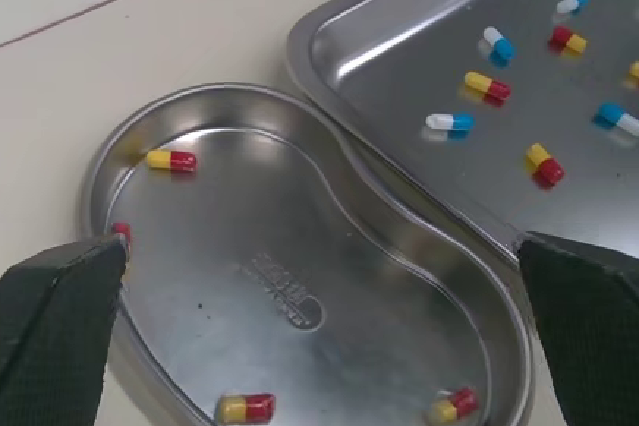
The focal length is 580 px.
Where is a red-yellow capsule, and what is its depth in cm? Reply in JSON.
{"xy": [236, 407], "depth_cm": 18.1}
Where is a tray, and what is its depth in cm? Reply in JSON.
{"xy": [286, 280], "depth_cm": 21.7}
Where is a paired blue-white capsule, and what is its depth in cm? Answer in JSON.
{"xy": [611, 111], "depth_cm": 28.4}
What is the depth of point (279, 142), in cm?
25.1
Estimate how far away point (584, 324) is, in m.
0.08
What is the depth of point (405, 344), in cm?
20.3
